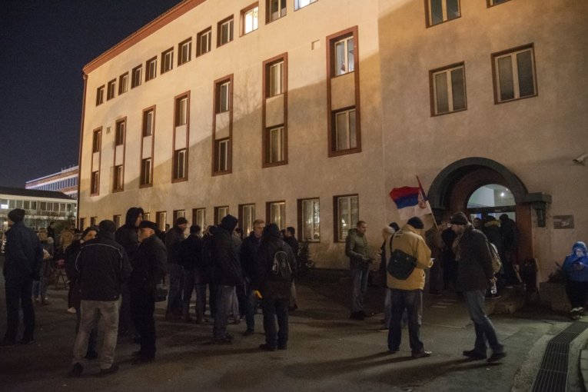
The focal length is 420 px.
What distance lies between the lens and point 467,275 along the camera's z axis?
5820mm

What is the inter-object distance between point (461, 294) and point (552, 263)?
2.50 metres

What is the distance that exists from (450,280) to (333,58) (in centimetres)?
952

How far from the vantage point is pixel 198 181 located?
20750mm

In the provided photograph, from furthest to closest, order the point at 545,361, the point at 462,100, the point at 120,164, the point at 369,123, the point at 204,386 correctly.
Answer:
the point at 120,164, the point at 369,123, the point at 462,100, the point at 545,361, the point at 204,386

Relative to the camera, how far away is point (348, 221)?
50.1 ft

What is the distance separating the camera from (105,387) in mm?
4773

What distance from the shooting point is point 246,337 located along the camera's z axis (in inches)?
285

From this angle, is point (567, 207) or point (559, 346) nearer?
point (559, 346)

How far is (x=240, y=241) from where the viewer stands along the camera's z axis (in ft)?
28.8

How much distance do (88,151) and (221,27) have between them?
48.3 feet

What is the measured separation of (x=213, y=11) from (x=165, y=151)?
767cm

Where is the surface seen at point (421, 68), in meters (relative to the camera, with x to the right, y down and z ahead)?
(4.01, -4.03, 13.21)

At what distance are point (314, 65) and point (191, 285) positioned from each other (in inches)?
437

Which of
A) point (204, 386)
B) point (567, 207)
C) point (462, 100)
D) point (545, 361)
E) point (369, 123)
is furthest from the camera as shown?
point (369, 123)

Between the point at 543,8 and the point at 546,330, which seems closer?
the point at 546,330

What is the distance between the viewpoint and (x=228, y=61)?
20.2 metres

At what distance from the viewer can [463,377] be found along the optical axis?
5.05 meters

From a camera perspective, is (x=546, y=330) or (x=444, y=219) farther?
(x=444, y=219)

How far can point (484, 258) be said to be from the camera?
5809mm

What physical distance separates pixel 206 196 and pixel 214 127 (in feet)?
11.0

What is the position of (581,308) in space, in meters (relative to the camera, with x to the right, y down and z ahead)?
(5.86, 2.29, 8.55)

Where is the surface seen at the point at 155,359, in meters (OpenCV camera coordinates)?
(-1.92, 2.27, 5.84)
